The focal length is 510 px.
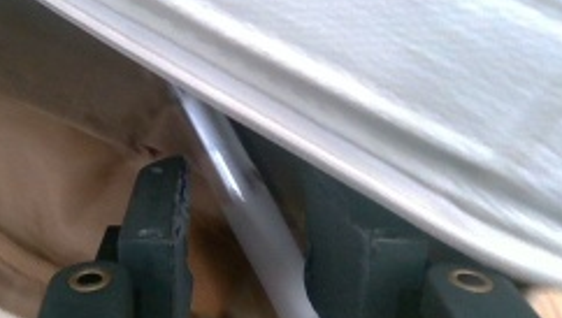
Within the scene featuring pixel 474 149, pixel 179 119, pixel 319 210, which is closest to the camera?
pixel 474 149

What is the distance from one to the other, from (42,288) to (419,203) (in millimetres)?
85

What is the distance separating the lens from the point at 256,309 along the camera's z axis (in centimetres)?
10.2

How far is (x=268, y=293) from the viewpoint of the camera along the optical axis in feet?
0.320

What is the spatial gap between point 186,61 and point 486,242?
0.044 metres

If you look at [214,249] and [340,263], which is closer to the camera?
[340,263]

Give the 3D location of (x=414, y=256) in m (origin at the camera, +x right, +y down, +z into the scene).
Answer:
(0.018, 0.013, 0.073)

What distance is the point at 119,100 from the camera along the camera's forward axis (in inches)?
4.88

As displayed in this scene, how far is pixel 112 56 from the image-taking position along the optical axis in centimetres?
12.8

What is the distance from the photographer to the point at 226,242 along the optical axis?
0.100 metres

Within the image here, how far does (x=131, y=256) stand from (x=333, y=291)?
3.1cm

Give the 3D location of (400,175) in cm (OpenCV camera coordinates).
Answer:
(1.5, 0.2, 6.7)

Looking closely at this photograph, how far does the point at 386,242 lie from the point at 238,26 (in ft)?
0.114

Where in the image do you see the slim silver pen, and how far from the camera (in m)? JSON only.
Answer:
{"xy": [265, 240], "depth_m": 0.095}

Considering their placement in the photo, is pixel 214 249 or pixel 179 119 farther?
pixel 179 119

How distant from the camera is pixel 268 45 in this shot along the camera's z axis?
2.45 inches

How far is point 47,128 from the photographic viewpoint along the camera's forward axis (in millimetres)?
118

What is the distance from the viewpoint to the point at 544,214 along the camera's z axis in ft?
0.210
